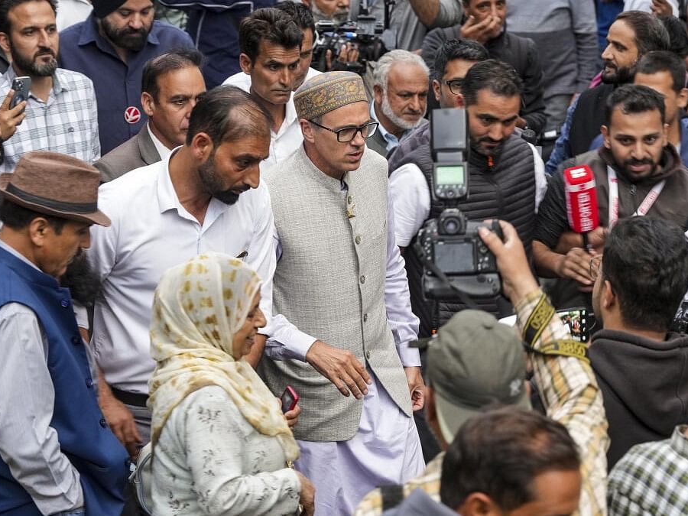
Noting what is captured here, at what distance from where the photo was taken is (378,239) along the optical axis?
4803mm

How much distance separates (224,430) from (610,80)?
167 inches

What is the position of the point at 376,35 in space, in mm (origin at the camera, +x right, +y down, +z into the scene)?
(215, -1472, 7611)

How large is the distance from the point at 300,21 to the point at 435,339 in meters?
3.86

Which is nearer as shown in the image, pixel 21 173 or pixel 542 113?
pixel 21 173

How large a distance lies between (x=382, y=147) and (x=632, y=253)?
3518 mm

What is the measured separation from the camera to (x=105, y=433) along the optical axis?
387 cm

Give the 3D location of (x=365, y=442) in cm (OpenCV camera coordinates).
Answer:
(9, 77, 480)

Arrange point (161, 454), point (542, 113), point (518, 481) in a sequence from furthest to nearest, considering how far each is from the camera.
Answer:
point (542, 113)
point (161, 454)
point (518, 481)

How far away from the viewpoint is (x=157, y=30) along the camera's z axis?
6.79m

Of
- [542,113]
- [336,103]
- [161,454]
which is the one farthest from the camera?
[542,113]

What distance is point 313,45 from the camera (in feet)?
23.6

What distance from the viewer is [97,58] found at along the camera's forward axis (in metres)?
6.54

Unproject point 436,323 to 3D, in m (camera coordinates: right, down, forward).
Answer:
(0.31, 0.22, 3.85)

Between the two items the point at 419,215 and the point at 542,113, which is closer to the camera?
the point at 419,215

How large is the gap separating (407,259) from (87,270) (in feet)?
5.93

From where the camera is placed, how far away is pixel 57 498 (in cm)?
366

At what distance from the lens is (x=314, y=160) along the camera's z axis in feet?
15.6

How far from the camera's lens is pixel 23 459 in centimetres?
354

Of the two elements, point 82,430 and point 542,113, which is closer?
point 82,430

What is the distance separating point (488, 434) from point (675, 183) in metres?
3.38

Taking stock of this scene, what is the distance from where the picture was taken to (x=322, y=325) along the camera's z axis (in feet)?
15.3

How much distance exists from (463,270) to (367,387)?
55.1 inches
